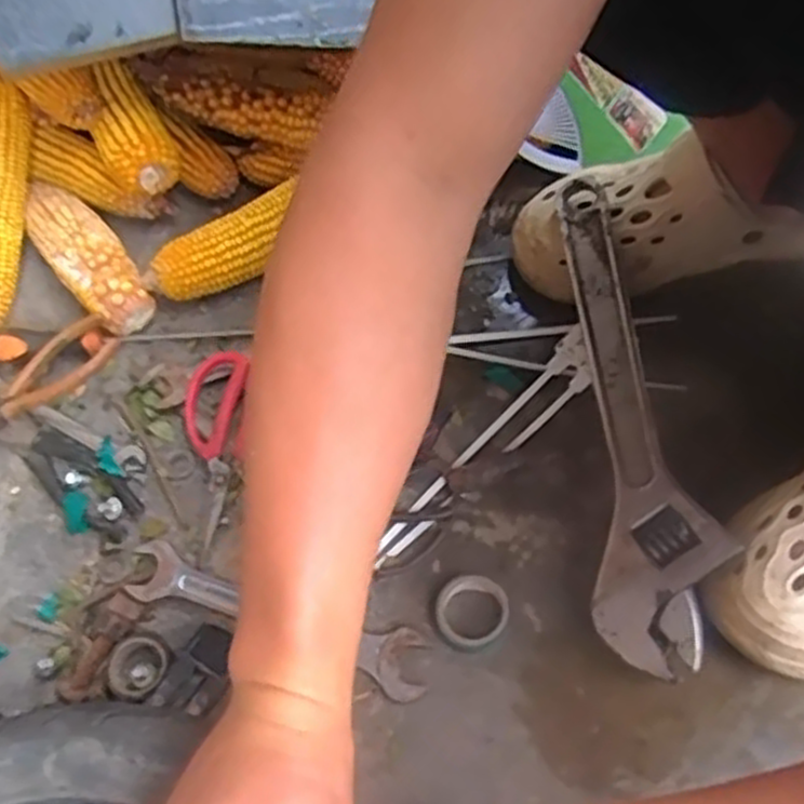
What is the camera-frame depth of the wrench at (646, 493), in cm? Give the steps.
Edge pixels: (602, 189), (640, 670)
True size across the view ≈ 33.5 cm
Apparent size = √((640 − 602)² + (670 − 189)²) = 482 px
Focal length ≈ 830 px
Distance = focal length × true size ÷ apparent size = 830 × 33.5 ÷ 482 = 57.7 cm
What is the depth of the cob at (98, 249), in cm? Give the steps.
Edge pixels: (29, 186), (145, 326)
True size across the view ≈ 15.1 cm
Apparent size = √((145 − 29)² + (326 − 186)²) = 182 px
Distance = focal length × true size ÷ apparent size = 830 × 15.1 ÷ 182 = 68.9 cm
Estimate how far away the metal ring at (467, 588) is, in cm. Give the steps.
Edge pixels: (471, 574), (471, 650)
True size across the view ≈ 5.0 cm
Apparent size = 650 − 574 = 76 px
Distance = focal length × true size ÷ apparent size = 830 × 5.0 ÷ 76 = 54.6 cm
